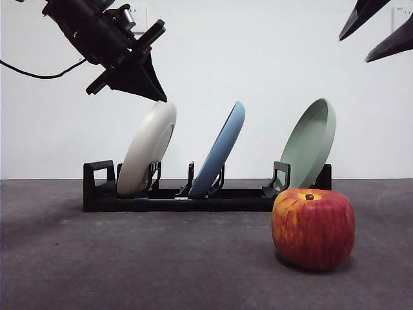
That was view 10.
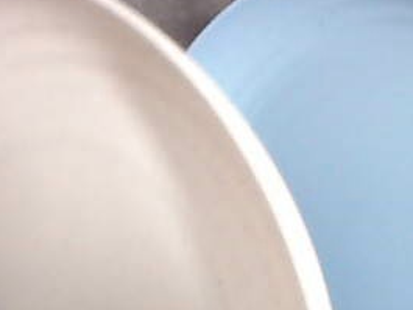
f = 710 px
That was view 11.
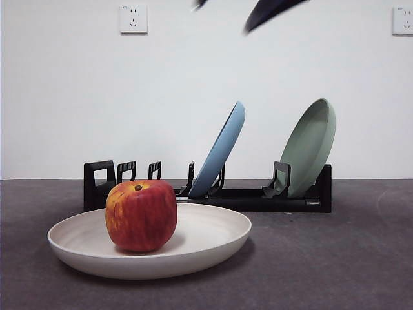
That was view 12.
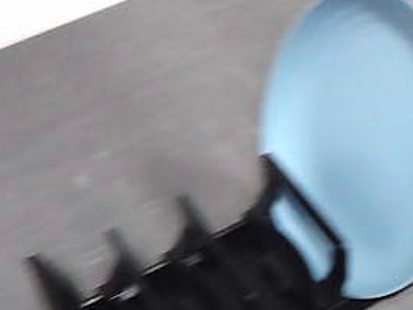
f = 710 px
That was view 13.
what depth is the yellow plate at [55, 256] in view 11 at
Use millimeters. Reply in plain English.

The distance from the camera to the yellow plate at [55, 256] in view 11 comes out to 194 mm.

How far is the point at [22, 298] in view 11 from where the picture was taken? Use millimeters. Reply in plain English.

The estimated depth of the point at [22, 298] in view 11 from the camera is 204 mm.

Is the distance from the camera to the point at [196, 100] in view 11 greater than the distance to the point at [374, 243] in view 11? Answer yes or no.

no

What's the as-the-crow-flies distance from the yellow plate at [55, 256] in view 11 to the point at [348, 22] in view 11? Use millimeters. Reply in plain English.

The direct distance between the yellow plate at [55, 256] in view 11 and the point at [348, 22] in view 11 works out to 144 mm.

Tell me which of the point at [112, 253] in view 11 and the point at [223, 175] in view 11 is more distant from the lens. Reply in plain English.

Out of the point at [112, 253] in view 11 and the point at [223, 175] in view 11, the one further from the camera is the point at [112, 253] in view 11.

